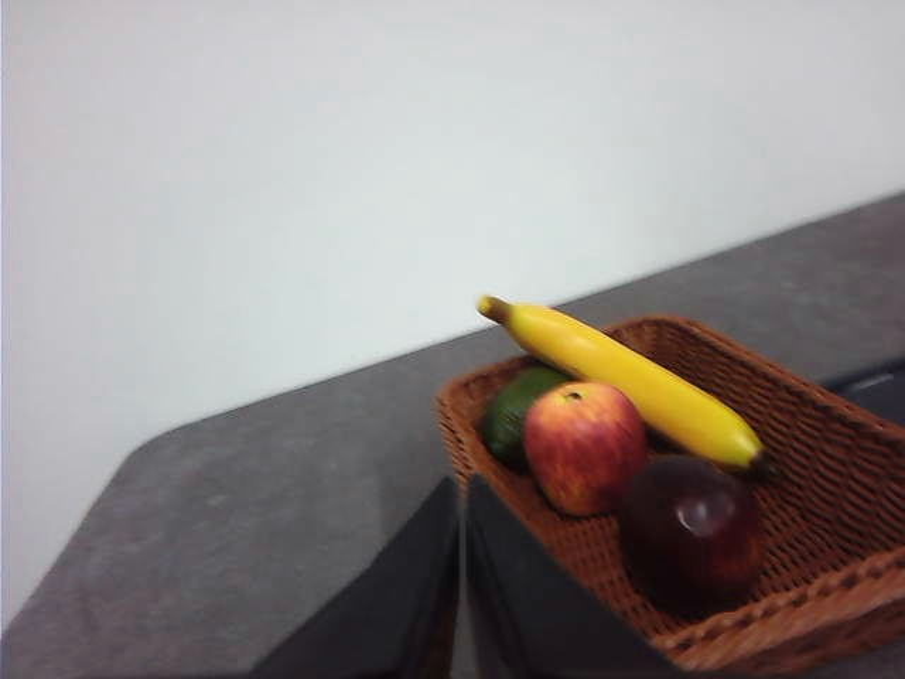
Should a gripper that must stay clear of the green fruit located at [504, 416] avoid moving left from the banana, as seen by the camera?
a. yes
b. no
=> a
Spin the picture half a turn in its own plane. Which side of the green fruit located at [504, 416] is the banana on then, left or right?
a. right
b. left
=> b
